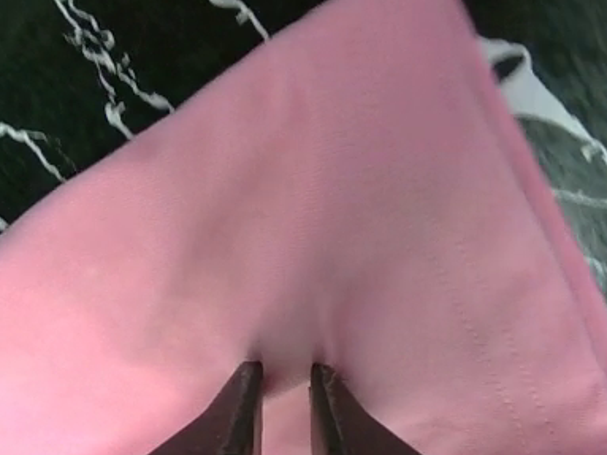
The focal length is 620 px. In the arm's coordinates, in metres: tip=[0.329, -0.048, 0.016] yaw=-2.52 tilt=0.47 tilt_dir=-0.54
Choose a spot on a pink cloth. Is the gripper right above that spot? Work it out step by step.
Pink cloth: pixel (343, 208)
Going straight down, the gripper lands at: (285, 377)
Error right in the image ≈ 0.013 m
Error up in the image ≈ 0.042 m
Image right, in the arm's axes = (cos(yaw), sin(yaw)) = (cos(-2.52), sin(-2.52)) = (-0.813, -0.582)
Image up, in the arm's axes = (-sin(yaw), cos(yaw)) = (0.582, -0.813)
Move = error right × image right + error up × image up = 0.013 × (-0.813, -0.582) + 0.042 × (0.582, -0.813) = (0.014, -0.042) m
Target = tip + move = (0.329, -0.048) + (0.014, -0.042) = (0.343, -0.090) m
Distance to move = √(0.014² + (-0.042)²) = 0.044 m
Lined up (within 0.02 m)? 0.044 ≥ 0.02, so no
